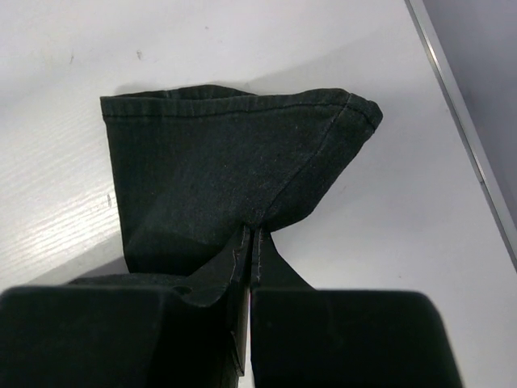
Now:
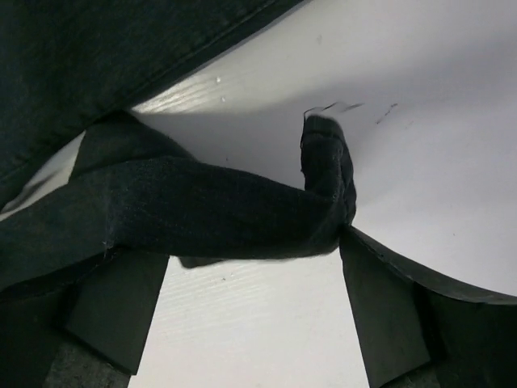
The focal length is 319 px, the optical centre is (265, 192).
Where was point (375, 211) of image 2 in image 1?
[329, 263]
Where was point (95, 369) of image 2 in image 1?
on the gripper
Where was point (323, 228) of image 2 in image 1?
moved
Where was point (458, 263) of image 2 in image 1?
hidden
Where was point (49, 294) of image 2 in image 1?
on the gripper
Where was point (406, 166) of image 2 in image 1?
[347, 221]
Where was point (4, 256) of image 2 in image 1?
out of view
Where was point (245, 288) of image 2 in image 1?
hidden
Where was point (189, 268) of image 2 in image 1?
hidden
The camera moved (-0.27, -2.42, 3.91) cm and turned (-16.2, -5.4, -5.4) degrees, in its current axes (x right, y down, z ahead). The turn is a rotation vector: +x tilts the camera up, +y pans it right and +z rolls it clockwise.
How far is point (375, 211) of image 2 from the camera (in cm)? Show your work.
Same point in image 1: (329, 263)
Lens distortion: small
Without the rotation = (329, 263) rotated by (16.2, 5.4, 5.4) degrees = (356, 179)
Disparity in y = 179 - 211 = -32 px
Pixels from centre = 179 - 192 = -13 px
Depth = (focal length * move down - pixels from centre * move ahead) / disparity = (319 * (-2.42) - (-13) * 3.91) / (-32) = (-771.98 - (-50.83)) / (-32) = -721.15 / (-32) = 22.5 cm
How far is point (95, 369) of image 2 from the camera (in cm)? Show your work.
Same point in image 1: it moves with the camera, so can't triangulate
Estimated depth: about 8.6 cm
